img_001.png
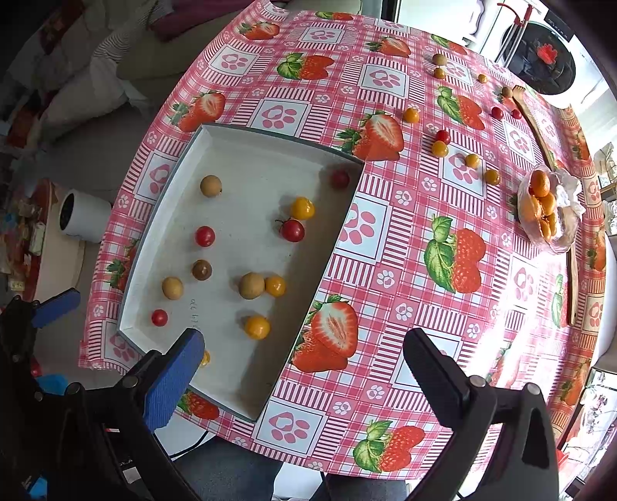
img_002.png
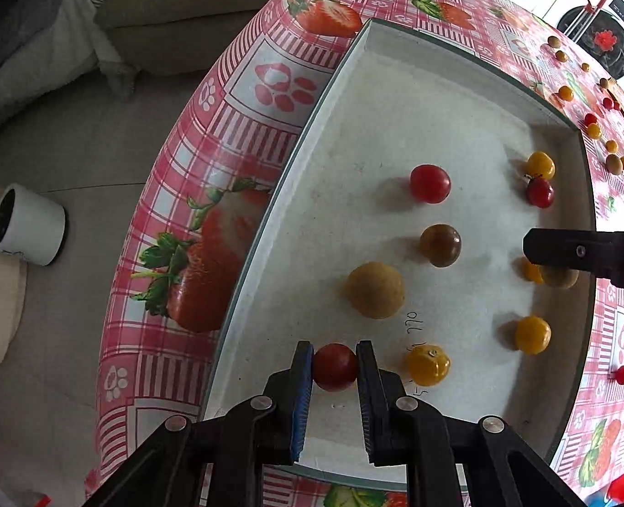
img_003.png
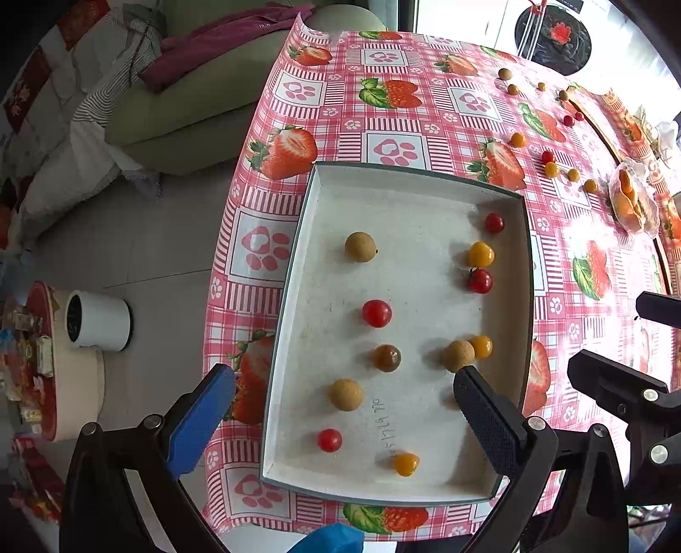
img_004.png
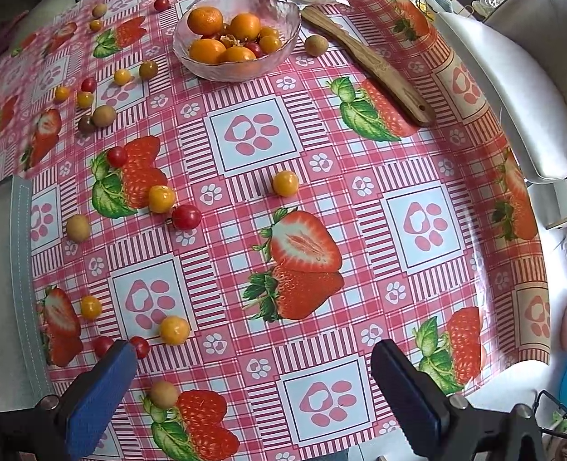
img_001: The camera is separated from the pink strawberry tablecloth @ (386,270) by 24.0 cm.
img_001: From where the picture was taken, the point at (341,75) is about 27.4 cm away.
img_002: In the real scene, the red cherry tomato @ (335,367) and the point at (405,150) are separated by 13.8 cm, point to point.
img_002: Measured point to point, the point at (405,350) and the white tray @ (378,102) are 16.5 cm apart.
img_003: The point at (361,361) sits 21.8 cm from the camera.
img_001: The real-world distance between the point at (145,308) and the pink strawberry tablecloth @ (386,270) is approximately 30.1 cm.
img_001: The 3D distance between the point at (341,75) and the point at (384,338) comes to 36.7 cm.
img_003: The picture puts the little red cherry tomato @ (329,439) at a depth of 18.9 cm.
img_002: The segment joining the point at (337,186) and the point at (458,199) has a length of 7.8 cm.
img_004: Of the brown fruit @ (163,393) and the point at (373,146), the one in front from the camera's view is the brown fruit @ (163,393).
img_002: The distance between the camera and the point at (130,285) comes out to 10.9 cm.
